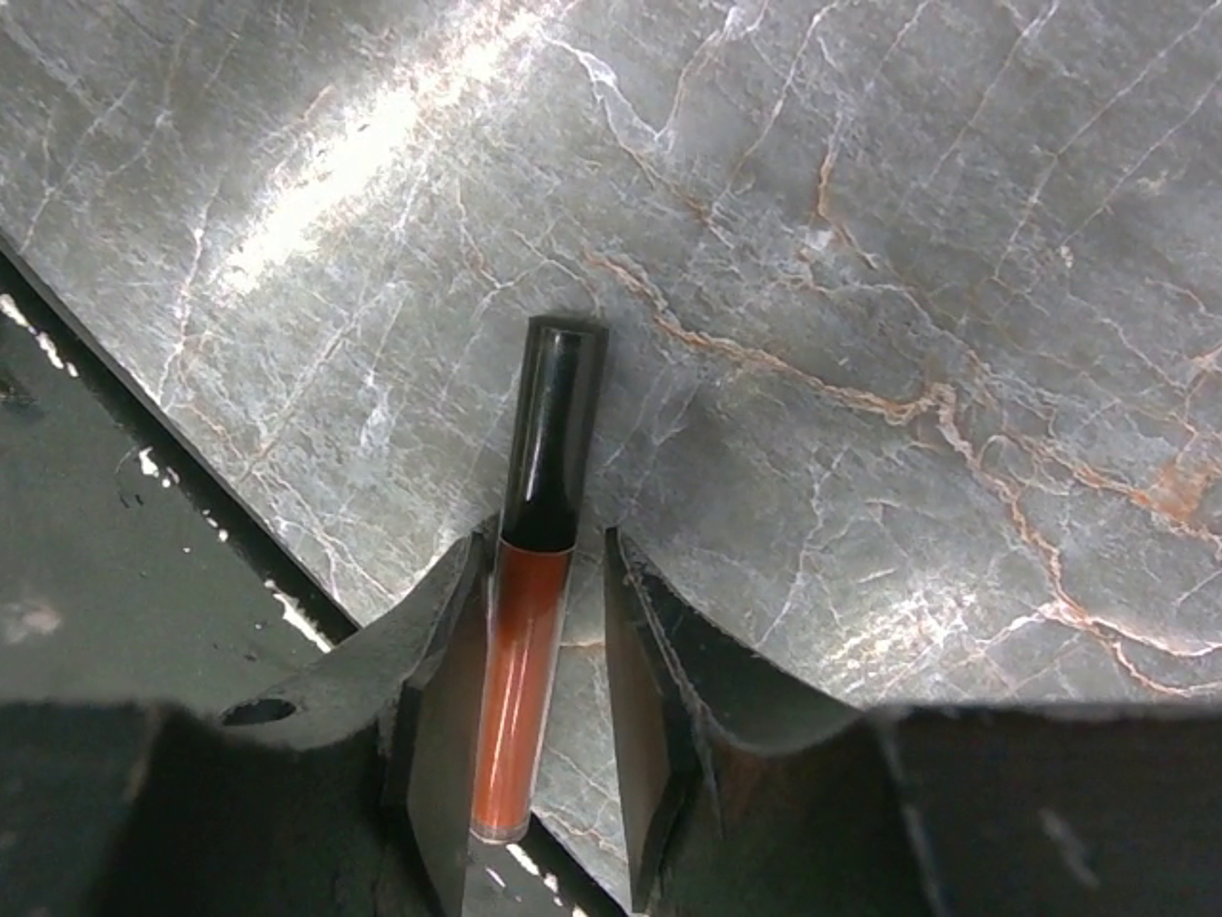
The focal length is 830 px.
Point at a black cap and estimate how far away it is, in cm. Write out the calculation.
Location: (566, 344)
Endpoints: (536, 551), (569, 319)
Size in the image = sqrt((569 - 536)^2 + (551 - 319)^2) = 234 px
Actual size ≈ 3.9 cm
Distance = focal length * actual size / size in the image = 830 * 3.9 / 234 = 13.8 cm
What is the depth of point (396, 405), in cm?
14.7
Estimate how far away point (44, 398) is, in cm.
15.0
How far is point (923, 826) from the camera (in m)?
0.031
